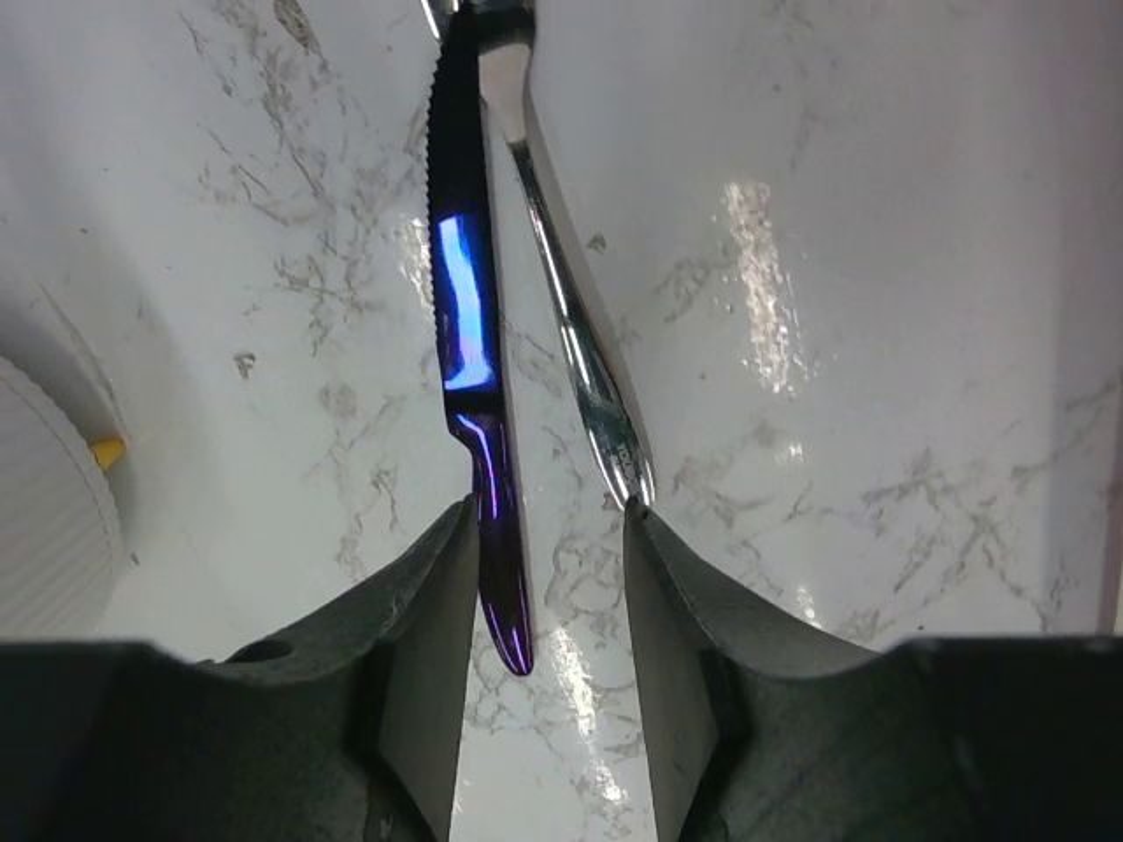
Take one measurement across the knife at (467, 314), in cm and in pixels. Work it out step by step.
Physical span ≈ 19.7 cm
Edge pixels: (443, 45), (499, 653)
Span in the image = √((499 − 443)² + (653 − 45)²) = 611 px
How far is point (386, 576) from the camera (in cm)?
10.3
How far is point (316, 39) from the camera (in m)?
0.176
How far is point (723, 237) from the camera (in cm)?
18.6
